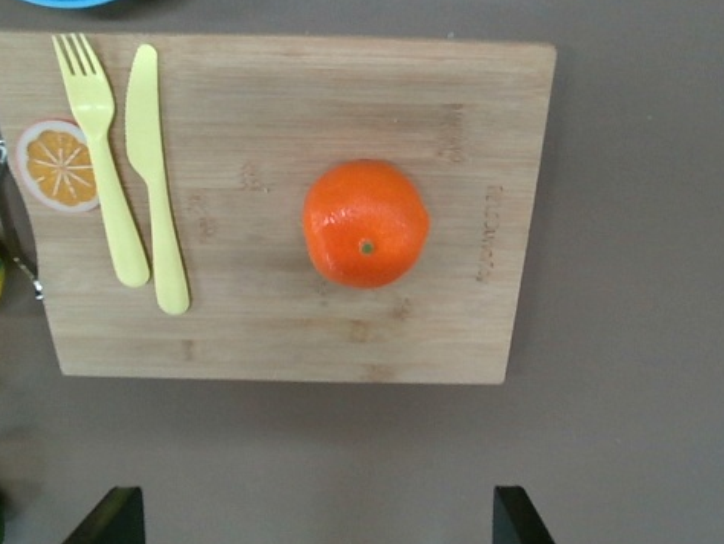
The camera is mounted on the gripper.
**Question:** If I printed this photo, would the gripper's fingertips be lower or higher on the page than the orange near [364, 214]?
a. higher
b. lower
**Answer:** b.

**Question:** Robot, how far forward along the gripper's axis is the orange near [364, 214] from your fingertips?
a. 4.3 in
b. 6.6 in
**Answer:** b.

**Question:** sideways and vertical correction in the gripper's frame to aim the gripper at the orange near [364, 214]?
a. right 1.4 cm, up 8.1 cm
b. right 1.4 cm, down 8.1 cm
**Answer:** a.

